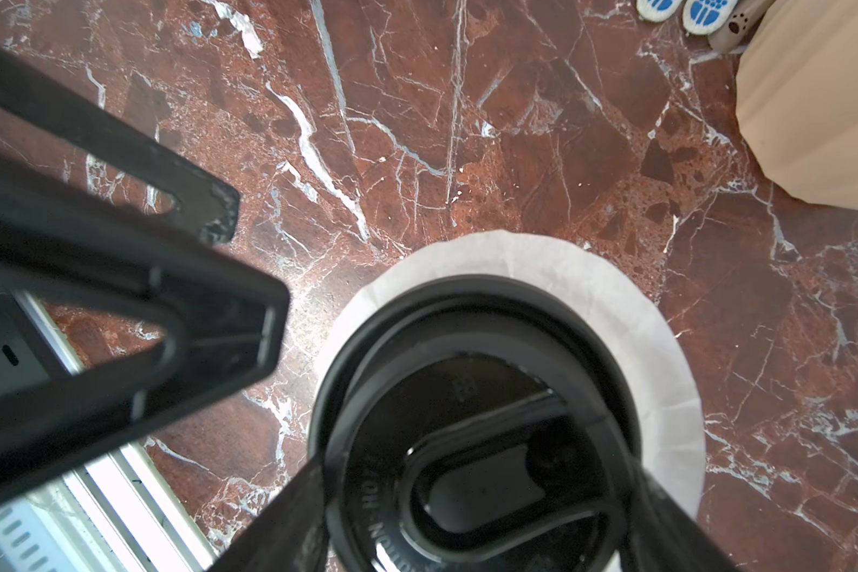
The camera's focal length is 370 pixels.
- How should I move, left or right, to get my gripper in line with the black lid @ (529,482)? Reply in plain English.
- Right, judging by the image.
